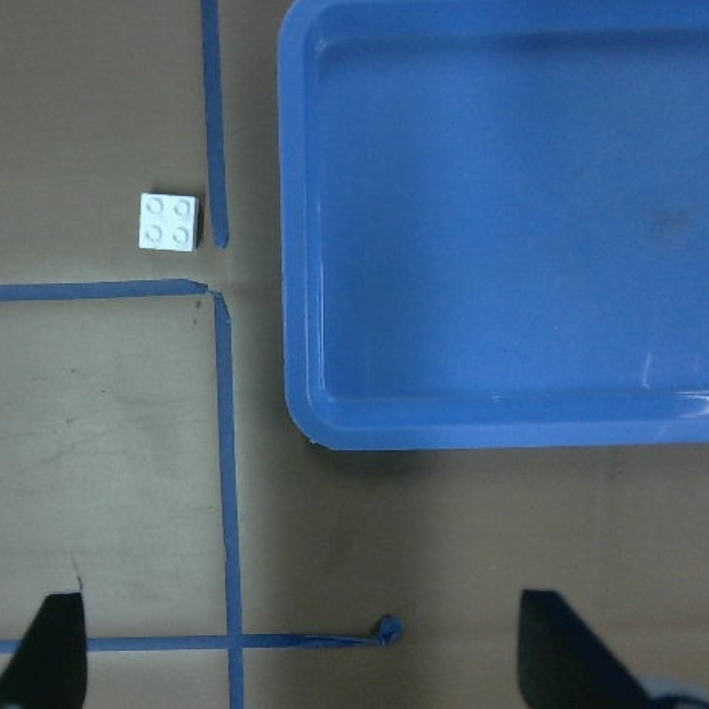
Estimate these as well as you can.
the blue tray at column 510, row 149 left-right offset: 5.6 in to the right.
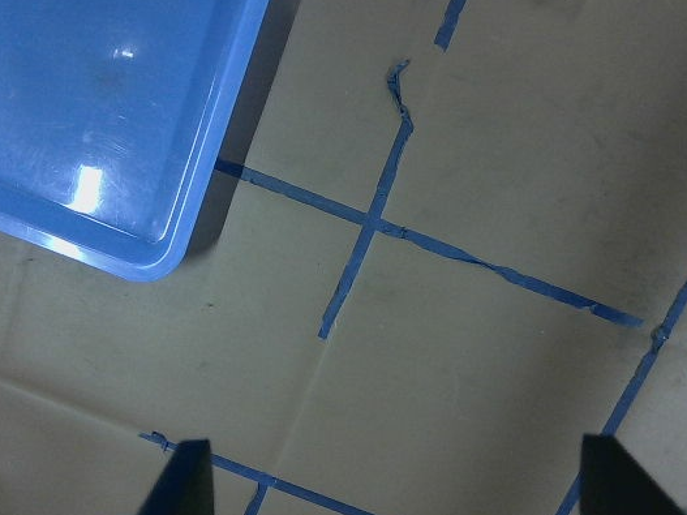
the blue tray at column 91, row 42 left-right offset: 7.8 in to the left.
